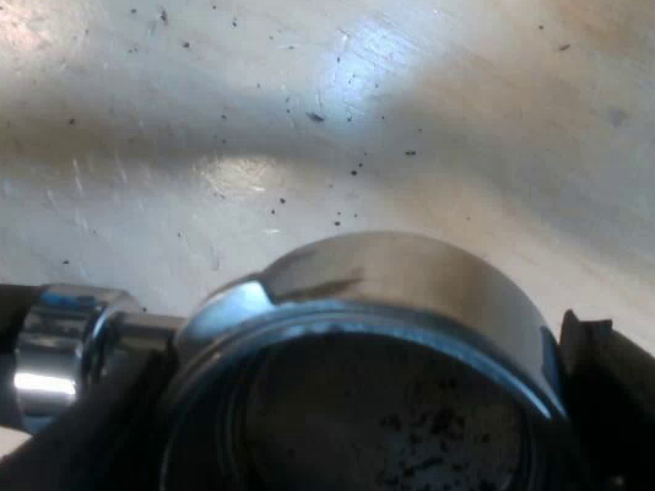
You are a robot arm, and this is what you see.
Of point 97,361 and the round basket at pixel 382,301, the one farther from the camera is point 97,361.
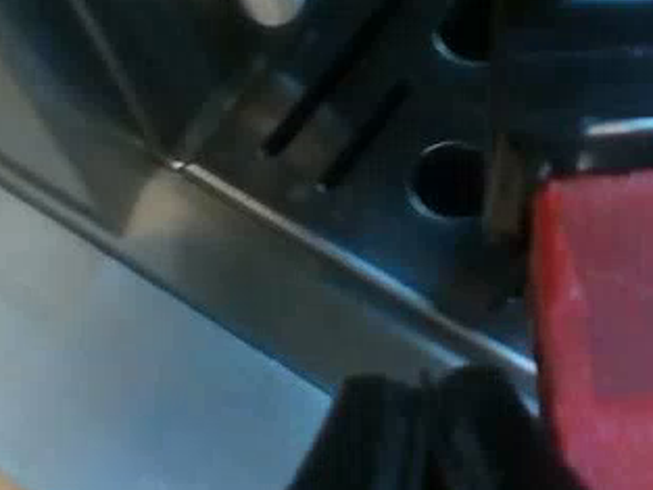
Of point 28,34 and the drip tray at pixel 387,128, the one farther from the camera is the drip tray at pixel 387,128.
